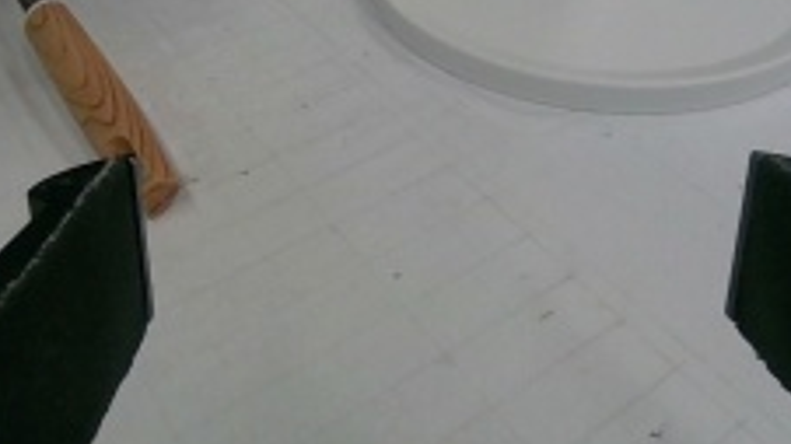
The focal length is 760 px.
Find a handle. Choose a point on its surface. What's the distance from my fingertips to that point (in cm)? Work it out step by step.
Where the fingertips would meet: pixel (419, 211), depth: about 11.2 cm
Handle: pixel (96, 92), depth: about 26.8 cm
Ahead = object depth - fingertip depth = 26.8 - 11.2 = 15.6 cm
Right of the fingertips: about -10.2 cm
Down from the fingertips: about -3.3 cm
Straight-line distance = sqrt(ahead^2 + right^2 + down^2) = sqrt(15.6^2 + (-10.2)^2 + (-3.3)^2) = 18.9 cm
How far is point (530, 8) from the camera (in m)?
0.313
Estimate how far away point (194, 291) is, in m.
0.225
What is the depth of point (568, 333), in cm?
21.0
